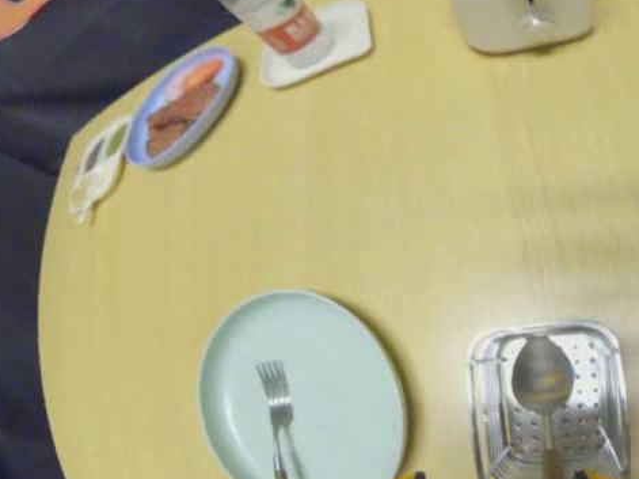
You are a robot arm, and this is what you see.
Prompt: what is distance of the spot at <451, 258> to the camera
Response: 311 millimetres

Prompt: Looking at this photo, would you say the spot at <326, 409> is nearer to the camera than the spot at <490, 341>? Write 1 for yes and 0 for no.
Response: 0

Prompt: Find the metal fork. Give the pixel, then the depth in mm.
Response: <280, 421>, 337 millimetres

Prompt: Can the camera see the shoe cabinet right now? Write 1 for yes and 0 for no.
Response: 0

